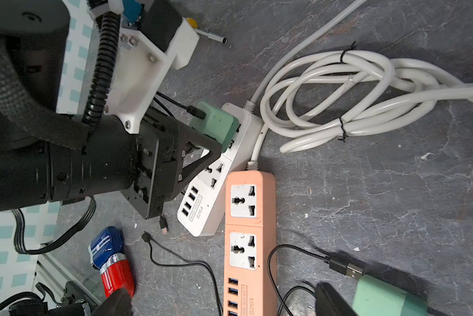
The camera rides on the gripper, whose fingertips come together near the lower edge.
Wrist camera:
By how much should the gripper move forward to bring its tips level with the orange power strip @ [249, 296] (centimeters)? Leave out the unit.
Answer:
11.8
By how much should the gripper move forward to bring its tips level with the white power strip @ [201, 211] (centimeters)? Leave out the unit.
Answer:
20.2
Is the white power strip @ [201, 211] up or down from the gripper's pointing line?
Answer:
down
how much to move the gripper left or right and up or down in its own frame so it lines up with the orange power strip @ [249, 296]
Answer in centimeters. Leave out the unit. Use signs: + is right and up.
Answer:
[3.0, -14.5]
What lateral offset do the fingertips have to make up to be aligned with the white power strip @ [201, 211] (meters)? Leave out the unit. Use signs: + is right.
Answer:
-0.025
